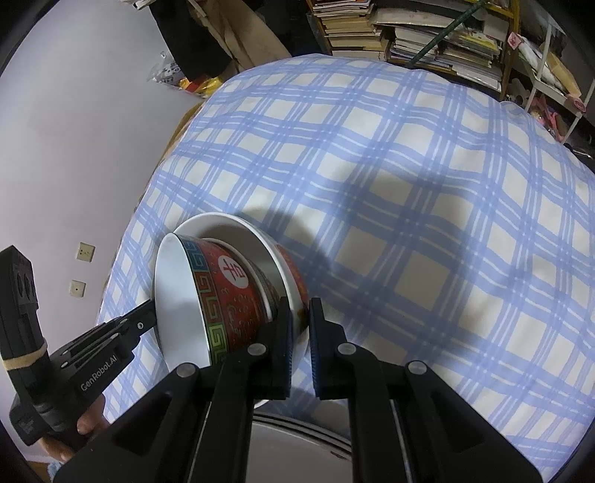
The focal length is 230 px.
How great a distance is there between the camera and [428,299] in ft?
0.410

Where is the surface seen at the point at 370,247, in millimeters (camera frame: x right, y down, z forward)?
(50, 0, 151)

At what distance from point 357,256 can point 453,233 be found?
0.070 m

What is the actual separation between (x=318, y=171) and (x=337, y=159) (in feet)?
0.062

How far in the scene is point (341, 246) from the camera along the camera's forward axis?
0.521 ft

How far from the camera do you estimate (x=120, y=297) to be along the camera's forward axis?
27.0 cm

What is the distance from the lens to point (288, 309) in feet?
0.359

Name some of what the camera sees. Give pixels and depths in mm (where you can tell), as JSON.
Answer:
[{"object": "red sign", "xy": [232, 273], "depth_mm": 117}, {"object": "big white bowl", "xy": [231, 219]}, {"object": "red bowl", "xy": [231, 297], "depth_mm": 107}, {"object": "plate", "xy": [297, 431], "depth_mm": 109}]

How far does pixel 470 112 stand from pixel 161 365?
1.349 feet

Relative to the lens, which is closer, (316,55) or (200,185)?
(200,185)

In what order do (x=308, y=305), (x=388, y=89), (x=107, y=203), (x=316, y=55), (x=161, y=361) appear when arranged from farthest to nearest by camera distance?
(x=107, y=203) → (x=316, y=55) → (x=161, y=361) → (x=388, y=89) → (x=308, y=305)

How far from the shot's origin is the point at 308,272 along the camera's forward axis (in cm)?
16.3

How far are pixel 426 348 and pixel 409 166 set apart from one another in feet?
0.431

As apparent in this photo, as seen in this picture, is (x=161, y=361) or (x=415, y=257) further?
(x=161, y=361)

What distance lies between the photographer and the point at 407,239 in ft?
0.464

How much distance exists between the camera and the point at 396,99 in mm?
170

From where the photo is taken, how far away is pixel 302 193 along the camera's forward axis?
7.18 inches

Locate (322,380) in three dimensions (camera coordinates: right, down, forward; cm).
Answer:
(0.9, 4.5, 6.7)
